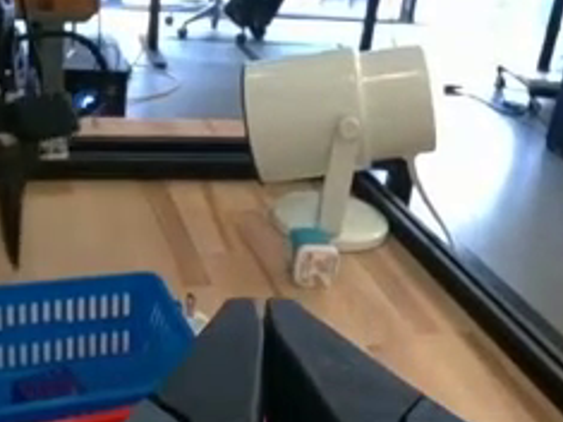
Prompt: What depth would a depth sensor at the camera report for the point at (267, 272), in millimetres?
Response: 622 mm.

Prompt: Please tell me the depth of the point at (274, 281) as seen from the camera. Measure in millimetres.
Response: 608 mm.

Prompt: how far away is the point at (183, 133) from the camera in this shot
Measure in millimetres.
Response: 842 mm.

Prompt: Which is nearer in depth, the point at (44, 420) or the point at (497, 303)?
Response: The point at (44, 420).

